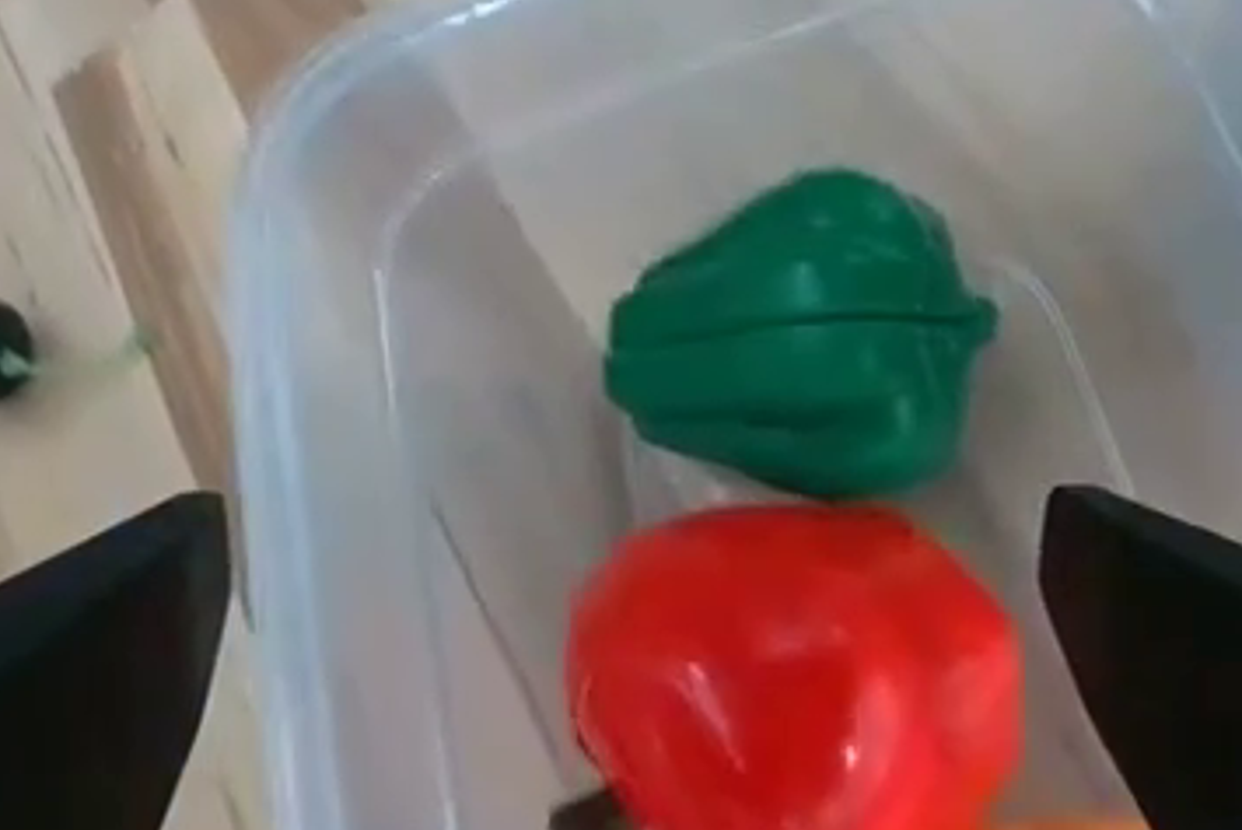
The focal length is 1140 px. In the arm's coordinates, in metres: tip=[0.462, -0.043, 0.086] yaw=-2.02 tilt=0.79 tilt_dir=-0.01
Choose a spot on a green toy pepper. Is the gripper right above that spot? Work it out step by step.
Green toy pepper: pixel (795, 334)
Spot straight below the gripper: (737, 577)
Error right in the image ≈ 0.008 m
Error up in the image ≈ 0.033 m
Image right, in the arm's axes = (cos(yaw), sin(yaw)) = (cos(-2.02), sin(-2.02)) = (-0.434, -0.901)
Image up, in the arm's axes = (-sin(yaw), cos(yaw)) = (0.901, -0.434)
Move = error right * image right + error up * image up = 0.008 * (-0.434, -0.901) + 0.033 * (0.901, -0.434) = (0.026, -0.022) m
Target = tip + move = (0.462, -0.043) + (0.026, -0.022) = (0.488, -0.065) m
Distance to move = sqrt(0.026^2 + (-0.022)^2) = 0.034 m
Lined up (within 0.02 m)? 0.034 >= 0.02, so no
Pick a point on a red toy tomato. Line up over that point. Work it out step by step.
Red toy tomato: pixel (788, 639)
Spot straight below the gripper: (737, 577)
Error right in the image ≈ 0.006 m
Error up in the image ≈ -0.007 m
Image right, in the arm's axes = (cos(yaw), sin(yaw)) = (cos(-2.02), sin(-2.02)) = (-0.434, -0.901)
Image up, in the arm's axes = (-sin(yaw), cos(yaw)) = (0.901, -0.434)
Move = error right * image right + error up * image up = 0.006 * (-0.434, -0.901) + (-0.007) * (0.901, -0.434) = (-0.009, -0.002) m
Target = tip + move = (0.462, -0.043) + (-0.009, -0.002) = (0.453, -0.045) m
Distance to move = sqrt((-0.009)^2 + (-0.002)^2) = 0.009 m
Already lined up (within 0.02 m)? 0.009 < 0.02, so yes
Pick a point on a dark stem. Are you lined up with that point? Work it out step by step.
Dark stem: pixel (596, 828)
Spot straight below the gripper: (737, 577)
Error right in the image ≈ -0.038 m
Error up in the image ≈ -0.033 m
Image right, in the arm's axes = (cos(yaw), sin(yaw)) = (cos(-2.02), sin(-2.02)) = (-0.434, -0.901)
Image up, in the arm's axes = (-sin(yaw), cos(yaw)) = (0.901, -0.434)
Move = error right * image right + error up * image up = -0.038 * (-0.434, -0.901) + (-0.033) * (0.901, -0.434) = (-0.013, 0.049) m
Target = tip + move = (0.462, -0.043) + (-0.013, 0.049) = (0.449, 0.006) m
Distance to move = sqrt((-0.013)^2 + 0.049^2) = 0.051 m
Lined up (within 0.02 m)? 0.051 >= 0.02, so no
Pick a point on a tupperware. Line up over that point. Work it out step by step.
Tupperware: pixel (1005, 1)
Spot straight below the gripper: (737, 577)
Error right in the image ≈ 0.042 m
Error up in the image ≈ 0.105 m
Image right, in the arm's axes = (cos(yaw), sin(yaw)) = (cos(-2.02), sin(-2.02)) = (-0.434, -0.901)
Image up, in the arm's axes = (-sin(yaw), cos(yaw)) = (0.901, -0.434)
Move = error right * image right + error up * image up = 0.042 * (-0.434, -0.901) + 0.105 * (0.901, -0.434) = (0.076, -0.083) m
Target = tip + move = (0.462, -0.043) + (0.076, -0.083) = (0.538, -0.126) m
Distance to move = sqrt(0.076^2 + (-0.083)^2) = 0.113 m
Already lined up (within 0.02 m)? 0.113 >= 0.02, so no
